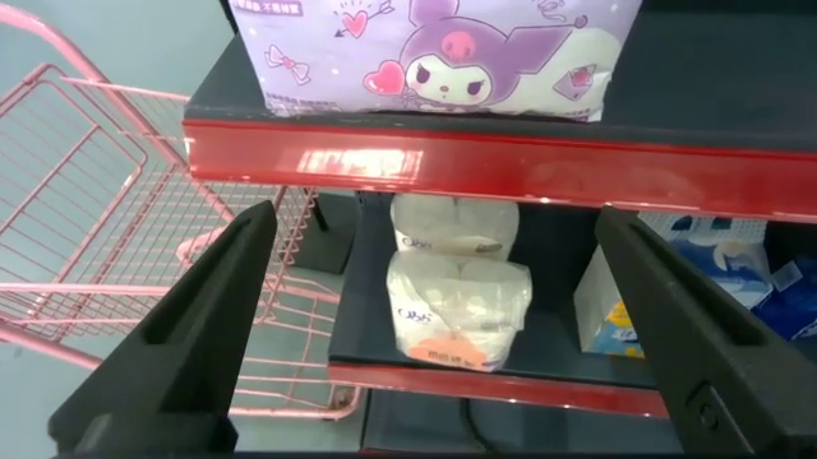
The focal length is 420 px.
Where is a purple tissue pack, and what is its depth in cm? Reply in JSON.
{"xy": [434, 51], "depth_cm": 19.7}
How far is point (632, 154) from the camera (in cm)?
23.6
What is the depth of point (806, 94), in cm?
24.6
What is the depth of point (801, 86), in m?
0.251
